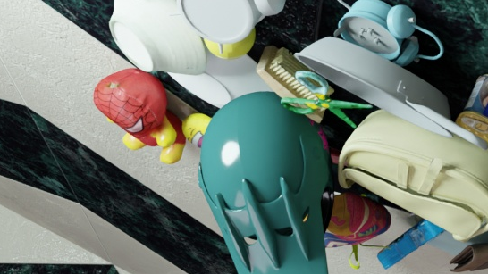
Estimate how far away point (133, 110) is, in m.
1.339
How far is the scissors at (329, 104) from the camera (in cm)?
103.2
